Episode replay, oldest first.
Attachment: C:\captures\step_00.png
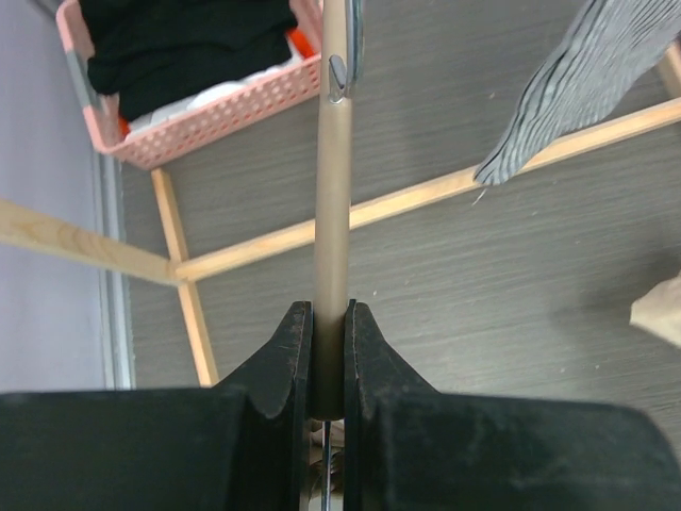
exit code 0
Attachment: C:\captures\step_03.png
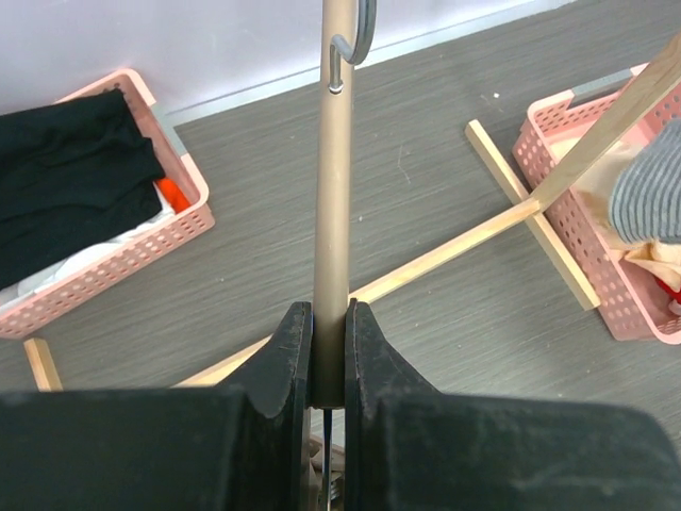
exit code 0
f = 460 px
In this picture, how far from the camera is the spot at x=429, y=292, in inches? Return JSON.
{"answer_in": 21.8}

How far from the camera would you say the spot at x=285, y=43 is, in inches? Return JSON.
{"answer_in": 23.4}

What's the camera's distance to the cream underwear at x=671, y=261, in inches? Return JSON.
{"answer_in": 19.6}

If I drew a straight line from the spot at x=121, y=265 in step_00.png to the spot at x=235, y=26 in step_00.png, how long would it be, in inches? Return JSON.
{"answer_in": 12.1}

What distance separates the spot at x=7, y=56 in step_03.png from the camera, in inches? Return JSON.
{"answer_in": 18.5}

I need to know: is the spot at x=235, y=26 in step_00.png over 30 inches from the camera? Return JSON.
{"answer": false}

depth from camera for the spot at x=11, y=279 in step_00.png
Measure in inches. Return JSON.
{"answer_in": 17.9}

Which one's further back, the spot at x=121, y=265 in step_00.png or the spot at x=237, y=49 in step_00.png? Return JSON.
{"answer": "spot at x=237, y=49 in step_00.png"}

